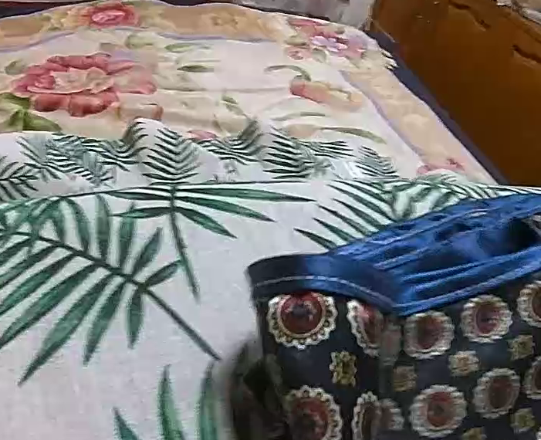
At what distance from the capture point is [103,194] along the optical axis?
179 mm

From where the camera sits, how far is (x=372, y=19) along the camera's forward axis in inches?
80.87

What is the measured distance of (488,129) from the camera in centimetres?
149.2

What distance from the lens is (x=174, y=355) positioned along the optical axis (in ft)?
0.441

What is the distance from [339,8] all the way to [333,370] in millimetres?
2111

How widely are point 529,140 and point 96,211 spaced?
1474mm

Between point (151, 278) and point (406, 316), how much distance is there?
0.083 meters

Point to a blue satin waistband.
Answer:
(455, 266)

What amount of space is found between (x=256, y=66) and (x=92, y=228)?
874 millimetres

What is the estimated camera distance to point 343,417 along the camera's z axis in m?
0.101

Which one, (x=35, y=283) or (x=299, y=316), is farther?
(x=35, y=283)

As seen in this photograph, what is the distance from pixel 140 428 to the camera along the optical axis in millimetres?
116

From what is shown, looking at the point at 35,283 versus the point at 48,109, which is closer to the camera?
the point at 35,283

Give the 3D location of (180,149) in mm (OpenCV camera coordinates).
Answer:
(-119, -95, 611)

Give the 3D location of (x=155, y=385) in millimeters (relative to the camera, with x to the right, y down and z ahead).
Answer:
(-34, 45, 126)

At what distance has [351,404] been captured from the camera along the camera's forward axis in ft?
0.337

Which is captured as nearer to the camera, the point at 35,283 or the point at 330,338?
the point at 330,338

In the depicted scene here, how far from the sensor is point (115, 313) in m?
0.141
